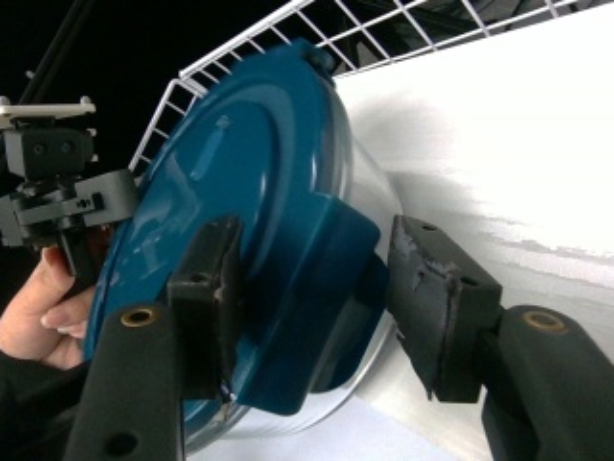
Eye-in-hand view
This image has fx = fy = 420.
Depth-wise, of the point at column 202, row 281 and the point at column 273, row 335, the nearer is the point at column 202, row 281.
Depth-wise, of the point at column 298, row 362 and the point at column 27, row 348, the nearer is the point at column 298, row 362.
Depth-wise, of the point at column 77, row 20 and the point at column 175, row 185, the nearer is the point at column 175, row 185.
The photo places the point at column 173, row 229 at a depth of 177 mm.
